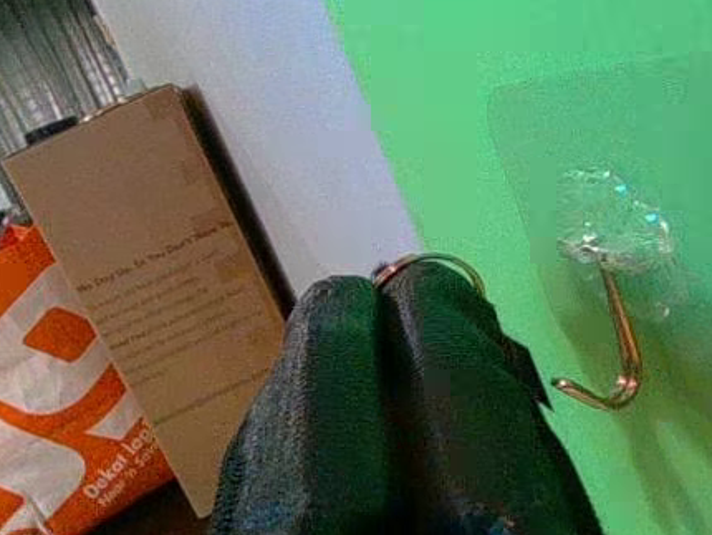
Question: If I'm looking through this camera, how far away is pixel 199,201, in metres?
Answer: approximately 0.576m

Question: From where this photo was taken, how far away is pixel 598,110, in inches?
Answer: approximately 3.3in

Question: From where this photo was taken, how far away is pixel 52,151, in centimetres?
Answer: approximately 55.1cm

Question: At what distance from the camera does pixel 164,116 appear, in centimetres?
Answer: approximately 55.8cm

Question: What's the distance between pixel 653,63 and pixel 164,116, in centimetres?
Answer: approximately 53.4cm

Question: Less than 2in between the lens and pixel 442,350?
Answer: no

